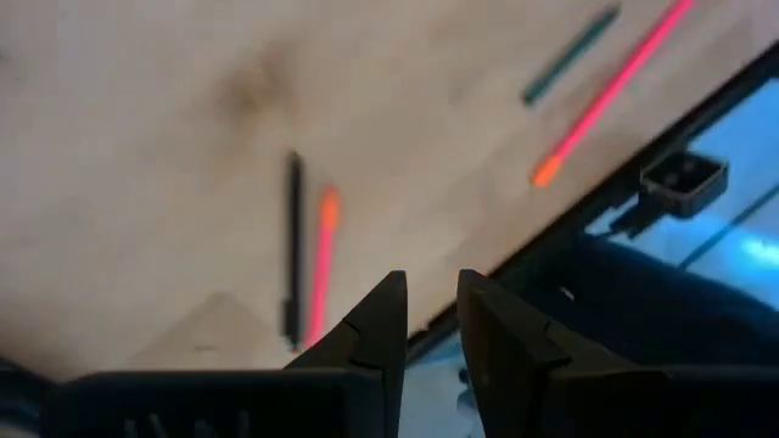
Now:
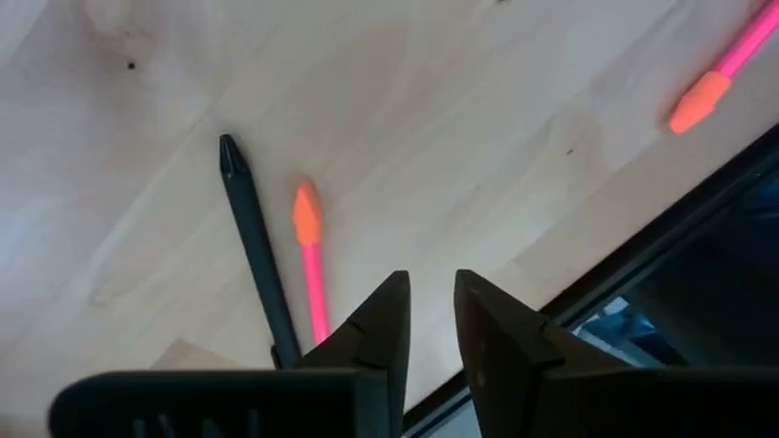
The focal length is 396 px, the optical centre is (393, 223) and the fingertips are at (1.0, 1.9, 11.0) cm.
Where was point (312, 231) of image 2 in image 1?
[332, 220]
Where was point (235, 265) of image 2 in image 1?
[274, 238]
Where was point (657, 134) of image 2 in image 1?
[529, 186]
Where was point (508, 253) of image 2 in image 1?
[438, 252]
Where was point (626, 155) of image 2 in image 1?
[512, 196]
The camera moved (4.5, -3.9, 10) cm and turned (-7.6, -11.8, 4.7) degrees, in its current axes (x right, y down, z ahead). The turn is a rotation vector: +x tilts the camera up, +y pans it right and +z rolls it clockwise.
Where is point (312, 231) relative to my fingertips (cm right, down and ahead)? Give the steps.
In image 1: (332, 220)
Lens distortion: small
Corrected for the turn = (332, 220) rotated by (7.6, 11.8, -4.7) degrees = (412, 169)
Disparity in x = 412 - 312 = 100 px
Pixels from centre = 412 - 393 = 19 px
Depth = (focal length * move right - pixels from centre * move ahead) / disparity = (396 * 4.5 - 19 * 10) / 100 = (1782 - 190) / 100 = 1592 / 100 = 15.9 cm
Right of the camera = (x - centre x) * depth / focal length = (312 - 393) * 15.9 / 396 = -3.3 cm
Down from the camera = (y - centre y) * depth / focal length = (231 - 223) * 15.9 / 396 = 0.3 cm
Offset = (right, down, depth) - fingertips = (-3.3, 0.3, 15.9) - (1.0, 1.9, 11.0) = (-4.3, -1.6, 4.9) cm
If I closed now, would that point be between the fingertips? no
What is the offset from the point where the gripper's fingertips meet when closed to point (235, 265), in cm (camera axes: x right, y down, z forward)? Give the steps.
In image 1: (274, 238)
Lens distortion: small
Corrected for the turn = (274, 238) rotated by (7.6, 11.8, -4.7) degrees = (358, 192)
Disparity in x = 358 - 235 = 123 px
Pixels from centre = 358 - 393 = -35 px
Depth = (focal length * move right - pixels from centre * move ahead) / disparity = (396 * 4.5 - (-35) * 10) / 123 = (1782 - (-350)) / 123 = 2132 / 123 = 17.3 cm
Right of the camera = (x - centre x) * depth / focal length = (235 - 393) * 17.3 / 396 = -6.9 cm
Down from the camera = (y - centre y) * depth / focal length = (265 - 223) * 17.3 / 396 = 1.8 cm
Offset = (right, down, depth) - fingertips = (-6.9, 1.8, 17.3) - (1.0, 1.9, 11.0) = (-7.9, -0.1, 6.3) cm
If I closed now, would that point be between the fingertips? no
